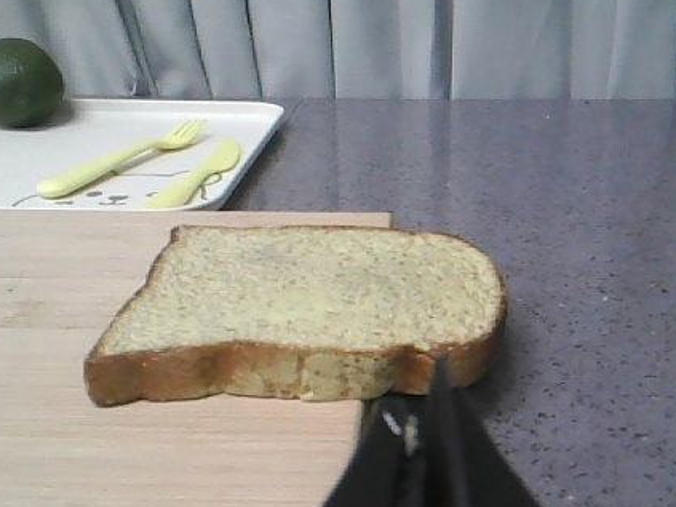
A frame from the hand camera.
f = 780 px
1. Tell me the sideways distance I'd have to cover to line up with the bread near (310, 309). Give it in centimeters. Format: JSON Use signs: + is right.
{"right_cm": -4.1}
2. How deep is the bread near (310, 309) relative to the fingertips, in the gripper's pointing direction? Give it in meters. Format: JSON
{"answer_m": 0.169}
